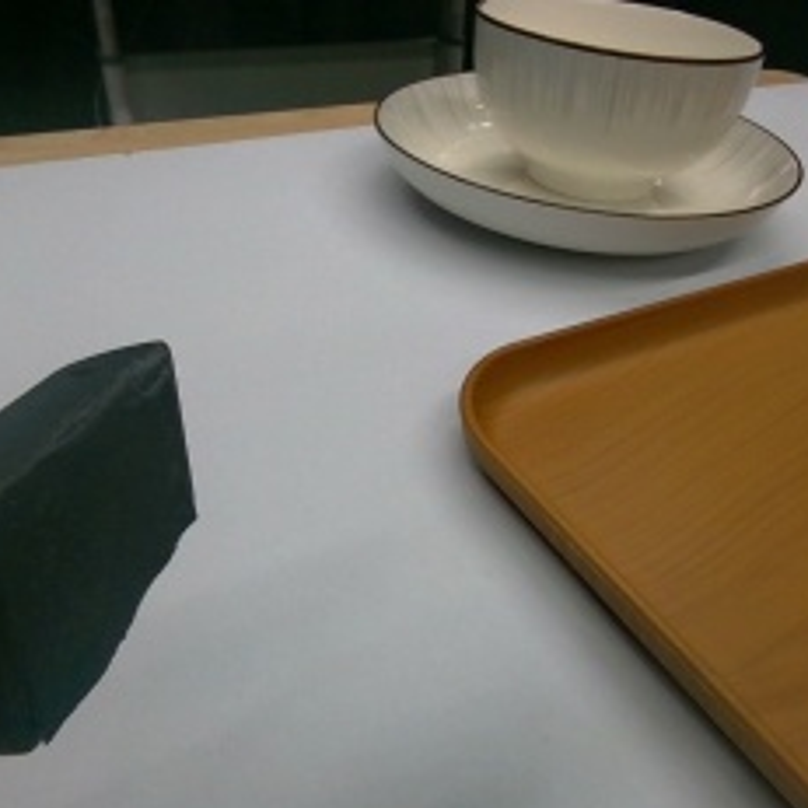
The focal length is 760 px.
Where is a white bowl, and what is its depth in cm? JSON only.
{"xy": [617, 78], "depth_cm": 26.3}
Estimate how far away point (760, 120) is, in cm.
48.7
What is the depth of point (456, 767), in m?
0.130
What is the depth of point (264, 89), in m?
1.632
